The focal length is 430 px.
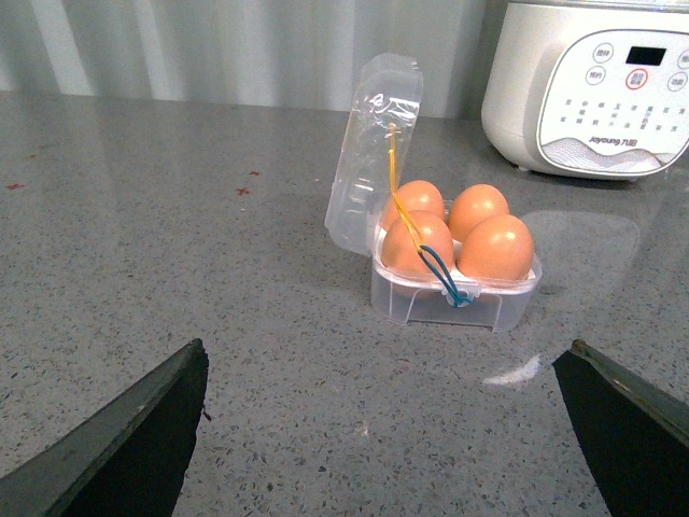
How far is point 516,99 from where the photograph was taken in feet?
1.46

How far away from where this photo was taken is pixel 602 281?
30.5 centimetres

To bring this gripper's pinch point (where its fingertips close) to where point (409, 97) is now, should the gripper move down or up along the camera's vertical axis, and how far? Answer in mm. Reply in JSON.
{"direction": "up", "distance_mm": 97}

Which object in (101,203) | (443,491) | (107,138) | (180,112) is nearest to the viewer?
(443,491)

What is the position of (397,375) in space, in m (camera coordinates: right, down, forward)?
(0.028, 0.056, 0.220)

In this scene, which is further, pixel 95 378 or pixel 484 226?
pixel 484 226

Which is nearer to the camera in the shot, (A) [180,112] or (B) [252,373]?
(B) [252,373]

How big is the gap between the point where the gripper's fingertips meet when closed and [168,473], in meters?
0.05

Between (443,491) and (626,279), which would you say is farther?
(626,279)

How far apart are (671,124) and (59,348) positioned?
52.4cm

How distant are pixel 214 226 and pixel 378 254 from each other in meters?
0.15

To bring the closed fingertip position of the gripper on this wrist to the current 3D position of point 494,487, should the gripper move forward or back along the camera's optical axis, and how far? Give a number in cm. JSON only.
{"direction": "forward", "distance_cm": 7.0}

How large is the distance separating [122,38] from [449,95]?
515mm

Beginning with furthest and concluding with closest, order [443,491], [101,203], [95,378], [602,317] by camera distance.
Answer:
[101,203]
[602,317]
[95,378]
[443,491]

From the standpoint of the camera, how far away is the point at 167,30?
0.65 meters

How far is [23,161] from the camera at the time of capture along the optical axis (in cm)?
44.5

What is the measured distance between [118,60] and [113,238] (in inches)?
19.55

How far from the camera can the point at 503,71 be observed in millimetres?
471

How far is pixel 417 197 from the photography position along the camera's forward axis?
0.27 meters

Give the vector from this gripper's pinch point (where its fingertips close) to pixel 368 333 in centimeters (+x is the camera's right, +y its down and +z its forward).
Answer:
(0.5, 1.8, 14.4)

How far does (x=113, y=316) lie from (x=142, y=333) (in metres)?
0.03

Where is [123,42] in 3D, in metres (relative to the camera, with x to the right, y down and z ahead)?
(-0.340, -0.344, 0.657)

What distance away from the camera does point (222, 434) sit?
18.6cm

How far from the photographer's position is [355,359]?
228mm

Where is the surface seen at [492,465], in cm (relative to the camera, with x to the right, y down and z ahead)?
(6.3, 8.5, 18.0)

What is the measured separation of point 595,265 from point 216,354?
11.03 inches

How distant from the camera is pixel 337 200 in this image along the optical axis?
0.779 ft
